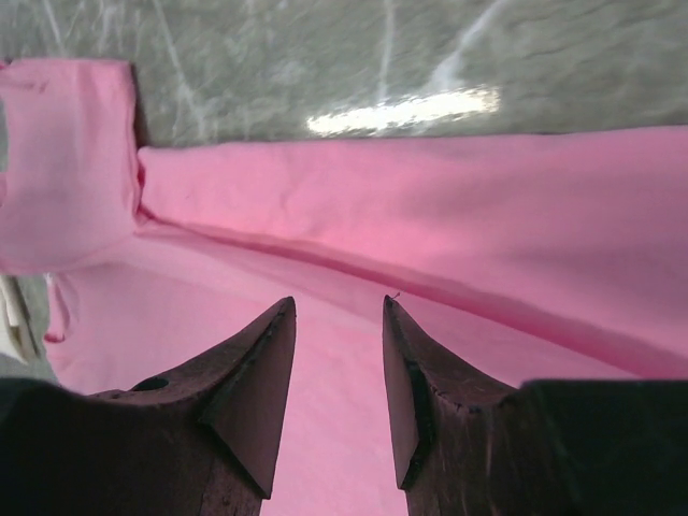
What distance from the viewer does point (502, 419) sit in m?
0.039

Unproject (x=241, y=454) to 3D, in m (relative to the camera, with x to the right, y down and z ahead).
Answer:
(-0.021, 0.038, 0.081)

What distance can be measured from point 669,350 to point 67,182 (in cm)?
38.1

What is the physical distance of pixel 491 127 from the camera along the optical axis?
6.36 inches

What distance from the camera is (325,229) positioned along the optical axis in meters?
0.216

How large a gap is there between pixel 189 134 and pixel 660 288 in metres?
0.243

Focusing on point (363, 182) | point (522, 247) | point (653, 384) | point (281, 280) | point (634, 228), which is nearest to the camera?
point (653, 384)

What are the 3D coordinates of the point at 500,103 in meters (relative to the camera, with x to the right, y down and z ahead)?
(0.055, -0.057, 0.157)

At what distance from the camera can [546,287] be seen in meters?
0.167

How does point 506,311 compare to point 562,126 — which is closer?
point 562,126

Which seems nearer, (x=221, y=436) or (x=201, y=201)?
(x=221, y=436)

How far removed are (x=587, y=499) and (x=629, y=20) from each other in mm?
154

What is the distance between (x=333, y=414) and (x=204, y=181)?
157 mm

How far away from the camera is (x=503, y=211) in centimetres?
16.7

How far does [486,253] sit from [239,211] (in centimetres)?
13.4

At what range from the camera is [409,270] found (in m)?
0.198

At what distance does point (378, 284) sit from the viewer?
0.205 metres

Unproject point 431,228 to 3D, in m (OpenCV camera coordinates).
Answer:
(0.035, -0.012, 0.186)

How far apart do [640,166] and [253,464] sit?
5.80 inches

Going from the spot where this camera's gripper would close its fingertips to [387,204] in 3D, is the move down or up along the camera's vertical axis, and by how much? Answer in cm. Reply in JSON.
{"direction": "up", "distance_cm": 4.2}

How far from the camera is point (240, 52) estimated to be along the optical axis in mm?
212

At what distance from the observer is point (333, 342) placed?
0.238 meters

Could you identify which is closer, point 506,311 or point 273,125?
point 506,311

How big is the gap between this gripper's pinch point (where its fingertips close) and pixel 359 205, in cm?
6.7

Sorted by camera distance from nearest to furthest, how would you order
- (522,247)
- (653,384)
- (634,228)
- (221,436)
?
(653,384)
(221,436)
(634,228)
(522,247)

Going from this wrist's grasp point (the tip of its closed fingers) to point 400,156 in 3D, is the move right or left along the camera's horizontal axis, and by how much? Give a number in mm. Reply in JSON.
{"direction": "right", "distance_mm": 26}

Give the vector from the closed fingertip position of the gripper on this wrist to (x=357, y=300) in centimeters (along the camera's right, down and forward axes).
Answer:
(0.8, 0.4, 6.2)
